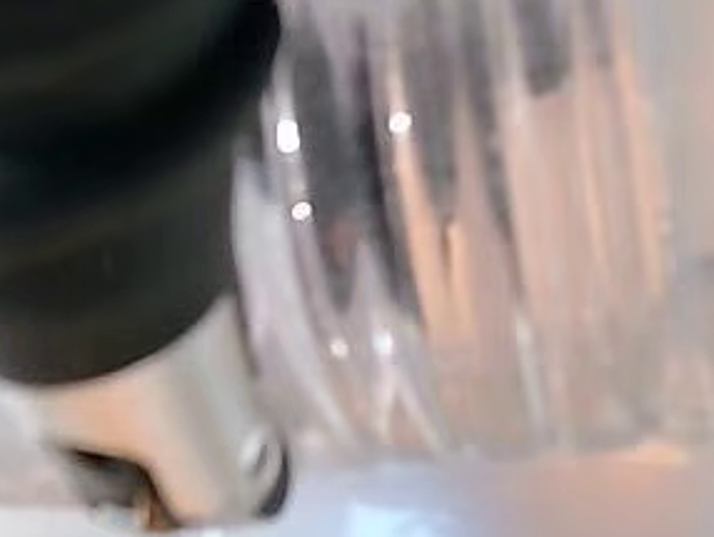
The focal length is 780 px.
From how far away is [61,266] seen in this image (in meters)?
0.069

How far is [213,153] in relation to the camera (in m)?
0.068

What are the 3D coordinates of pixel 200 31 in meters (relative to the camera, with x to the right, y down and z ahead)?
(-0.012, -0.018, 0.061)

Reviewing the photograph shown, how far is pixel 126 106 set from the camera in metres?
0.061

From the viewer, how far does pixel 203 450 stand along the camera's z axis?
9.5 centimetres

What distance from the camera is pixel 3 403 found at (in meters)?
0.108

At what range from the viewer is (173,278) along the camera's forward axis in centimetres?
7.5

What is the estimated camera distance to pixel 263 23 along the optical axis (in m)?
0.069

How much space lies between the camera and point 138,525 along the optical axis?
0.101 m

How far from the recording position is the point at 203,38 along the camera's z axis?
2.44 inches
